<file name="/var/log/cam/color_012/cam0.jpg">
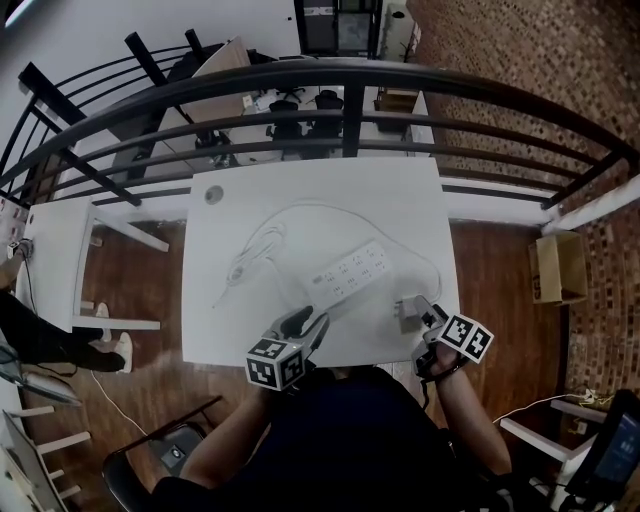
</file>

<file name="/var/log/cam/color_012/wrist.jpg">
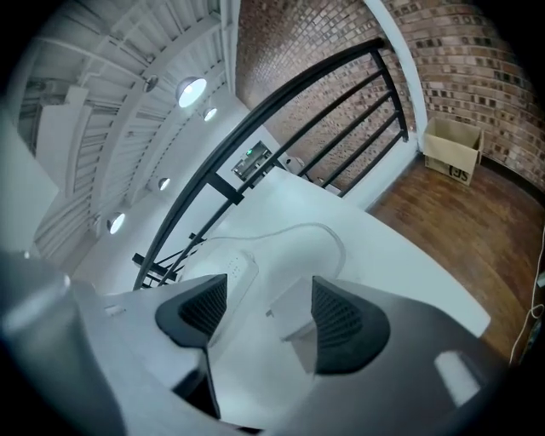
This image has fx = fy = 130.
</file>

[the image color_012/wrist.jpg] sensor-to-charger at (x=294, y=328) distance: 12.0 centimeters
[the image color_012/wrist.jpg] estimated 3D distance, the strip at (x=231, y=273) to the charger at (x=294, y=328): 17.4 centimeters
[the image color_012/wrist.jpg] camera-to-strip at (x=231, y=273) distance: 25.3 centimeters
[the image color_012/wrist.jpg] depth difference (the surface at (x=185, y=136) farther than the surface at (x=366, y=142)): 313.8 centimeters
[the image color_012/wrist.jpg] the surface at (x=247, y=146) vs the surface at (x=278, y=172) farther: the surface at (x=247, y=146)
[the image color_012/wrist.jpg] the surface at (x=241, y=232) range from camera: 35.9 centimeters
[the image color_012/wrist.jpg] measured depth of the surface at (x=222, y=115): 381.6 centimeters
